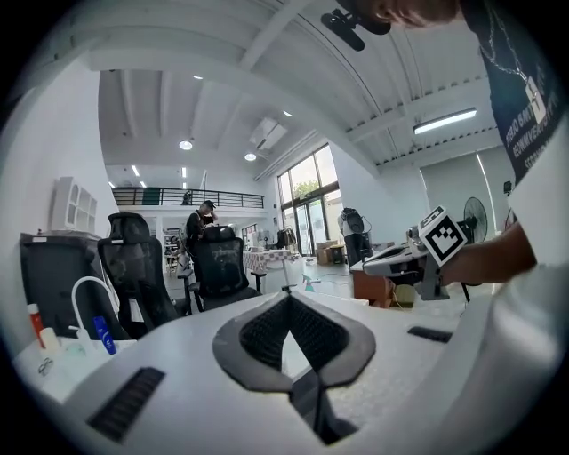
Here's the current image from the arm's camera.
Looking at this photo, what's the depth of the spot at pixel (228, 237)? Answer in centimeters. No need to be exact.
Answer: 142 cm
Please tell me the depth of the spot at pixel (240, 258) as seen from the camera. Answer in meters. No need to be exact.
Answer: 1.42 m
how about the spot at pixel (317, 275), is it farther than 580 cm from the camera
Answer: No
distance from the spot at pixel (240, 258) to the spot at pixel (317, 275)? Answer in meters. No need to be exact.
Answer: 2.39 m
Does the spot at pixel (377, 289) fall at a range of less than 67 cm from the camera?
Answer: No
